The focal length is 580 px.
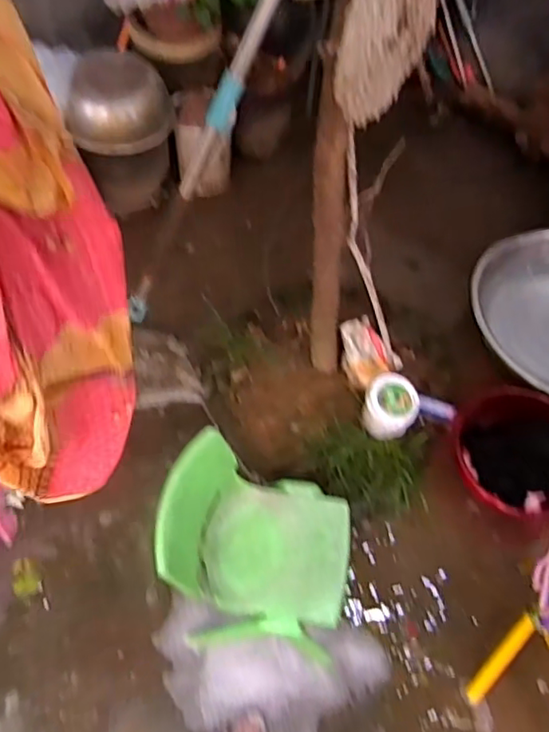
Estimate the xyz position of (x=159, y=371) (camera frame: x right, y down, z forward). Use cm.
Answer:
(-31.9, 1.4, 161.8)

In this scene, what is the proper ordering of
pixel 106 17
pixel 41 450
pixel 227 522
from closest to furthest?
pixel 41 450 < pixel 227 522 < pixel 106 17

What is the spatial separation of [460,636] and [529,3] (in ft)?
6.452

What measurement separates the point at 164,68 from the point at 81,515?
1359 mm

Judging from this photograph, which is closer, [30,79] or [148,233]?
[30,79]

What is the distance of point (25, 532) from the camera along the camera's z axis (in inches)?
56.24

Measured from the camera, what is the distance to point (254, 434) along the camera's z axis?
1.623m

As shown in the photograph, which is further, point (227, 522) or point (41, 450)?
point (227, 522)

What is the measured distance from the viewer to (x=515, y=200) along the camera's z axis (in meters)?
2.221

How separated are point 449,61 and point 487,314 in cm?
109.6

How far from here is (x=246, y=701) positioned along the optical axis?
48.60 inches

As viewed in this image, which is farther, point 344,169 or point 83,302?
point 344,169

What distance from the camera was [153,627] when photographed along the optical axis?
129.7cm

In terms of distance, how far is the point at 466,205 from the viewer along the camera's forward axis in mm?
2315

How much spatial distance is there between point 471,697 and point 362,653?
0.242 metres

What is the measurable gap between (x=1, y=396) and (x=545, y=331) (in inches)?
59.74

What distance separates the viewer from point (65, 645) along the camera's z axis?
1289 mm

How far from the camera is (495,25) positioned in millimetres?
2046

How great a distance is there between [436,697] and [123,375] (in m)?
1.010

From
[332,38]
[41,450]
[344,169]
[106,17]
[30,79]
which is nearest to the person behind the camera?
[30,79]

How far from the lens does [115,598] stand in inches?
52.61

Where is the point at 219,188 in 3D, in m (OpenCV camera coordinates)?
(-0.181, -0.588, 1.934)

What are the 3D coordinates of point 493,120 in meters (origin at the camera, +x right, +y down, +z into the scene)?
(0.803, -0.902, 2.140)
